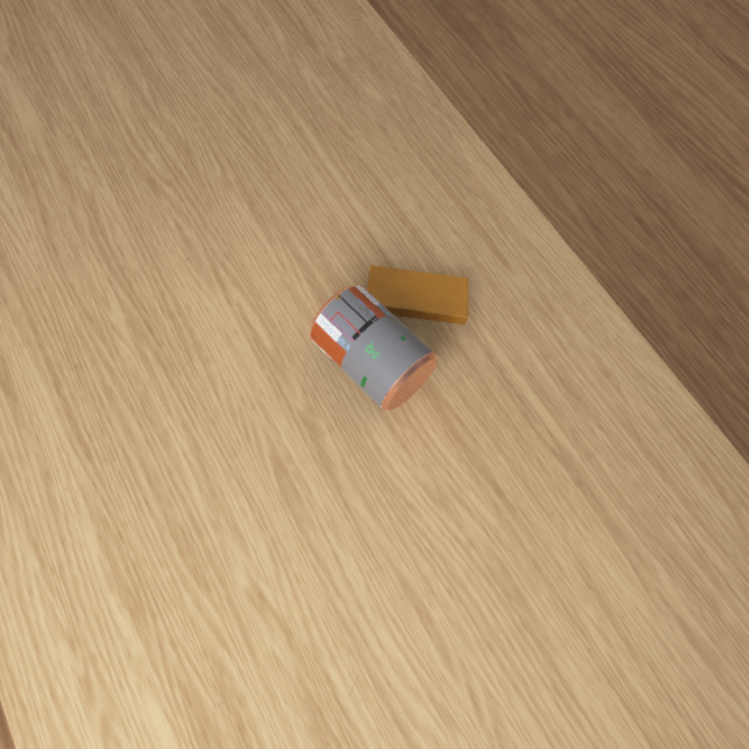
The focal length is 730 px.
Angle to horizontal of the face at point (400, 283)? approximately 0°
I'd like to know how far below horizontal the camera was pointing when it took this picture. approximately 60°
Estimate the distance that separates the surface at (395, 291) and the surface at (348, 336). approximately 0.12 m
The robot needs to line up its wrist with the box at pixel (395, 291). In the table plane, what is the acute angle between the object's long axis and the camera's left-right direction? approximately 4°
